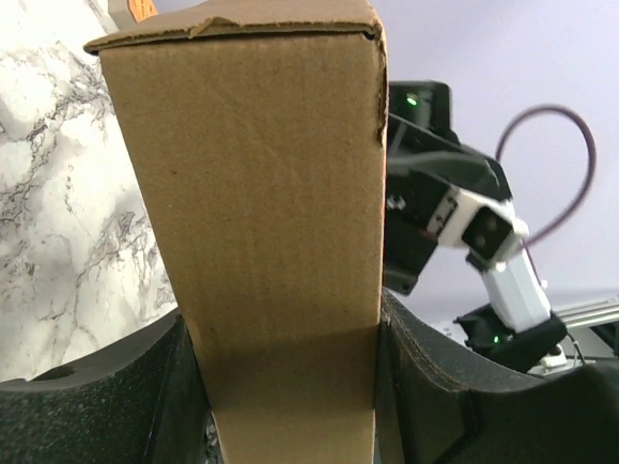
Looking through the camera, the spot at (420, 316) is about 0.92 metres away.
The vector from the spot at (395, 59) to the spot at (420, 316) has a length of 0.54 metres.
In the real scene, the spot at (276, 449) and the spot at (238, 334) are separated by 0.05 metres, point to point.
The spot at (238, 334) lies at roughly 0.11 metres from the camera.
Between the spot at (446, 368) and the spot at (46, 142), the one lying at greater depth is the spot at (46, 142).
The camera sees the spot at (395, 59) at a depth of 0.70 metres.
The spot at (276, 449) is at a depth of 0.14 metres.
